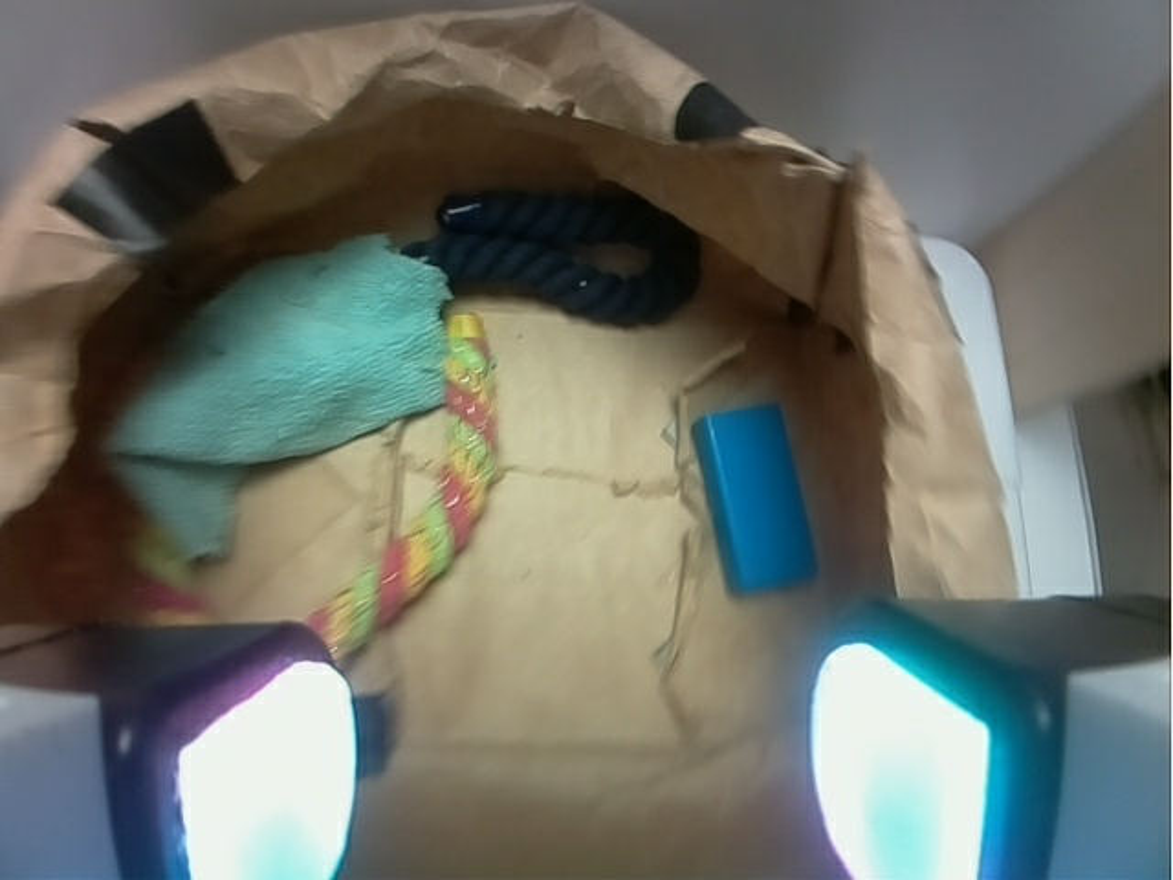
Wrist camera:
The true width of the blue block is 3 cm.
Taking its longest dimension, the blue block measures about 6 cm.
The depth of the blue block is 21 cm.
